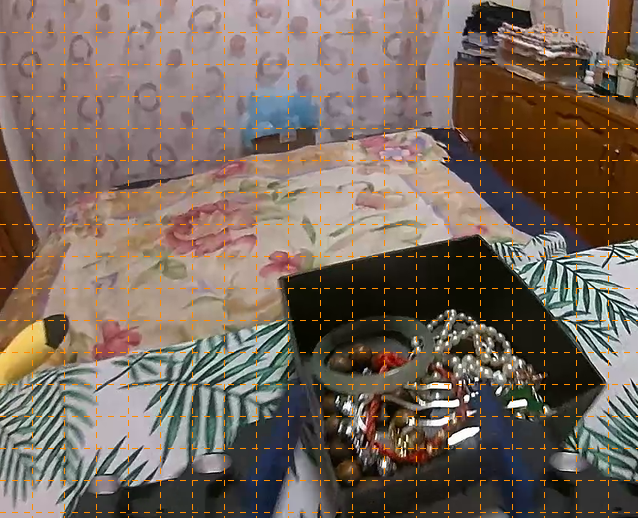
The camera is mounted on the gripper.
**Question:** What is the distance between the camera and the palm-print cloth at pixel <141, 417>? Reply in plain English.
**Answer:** Measured from the camera, the palm-print cloth at pixel <141, 417> is 0.216 meters away.

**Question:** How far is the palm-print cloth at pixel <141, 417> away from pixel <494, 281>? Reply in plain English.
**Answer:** Taking depth into account, the palm-print cloth at pixel <141, 417> and pixel <494, 281> are 0.239 meters apart.

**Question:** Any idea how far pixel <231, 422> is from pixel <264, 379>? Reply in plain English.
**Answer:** The Euclidean distance from pixel <231, 422> to pixel <264, 379> measures 0.036 meters.

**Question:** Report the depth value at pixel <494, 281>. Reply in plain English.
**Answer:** The range from the camera to pixel <494, 281> is 0.215 meters.

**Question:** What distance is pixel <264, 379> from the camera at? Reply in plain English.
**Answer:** The range from the camera to pixel <264, 379> is 0.231 meters.

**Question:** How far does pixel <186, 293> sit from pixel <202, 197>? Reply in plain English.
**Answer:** The direct distance between pixel <202, 197> and pixel <186, 293> works out to 0.469 meters.

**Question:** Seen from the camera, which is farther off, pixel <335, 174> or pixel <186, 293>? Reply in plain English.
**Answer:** Of pixel <335, 174> and pixel <186, 293>, the camera is farther from pixel <335, 174>.

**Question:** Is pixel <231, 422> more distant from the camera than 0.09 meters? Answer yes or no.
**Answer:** Yes

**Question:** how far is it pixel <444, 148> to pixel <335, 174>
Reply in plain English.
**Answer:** Measured point to point, pixel <444, 148> and pixel <335, 174> are 0.405 meters apart.

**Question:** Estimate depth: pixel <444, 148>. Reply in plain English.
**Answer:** The depth of pixel <444, 148> is 1.252 meters.

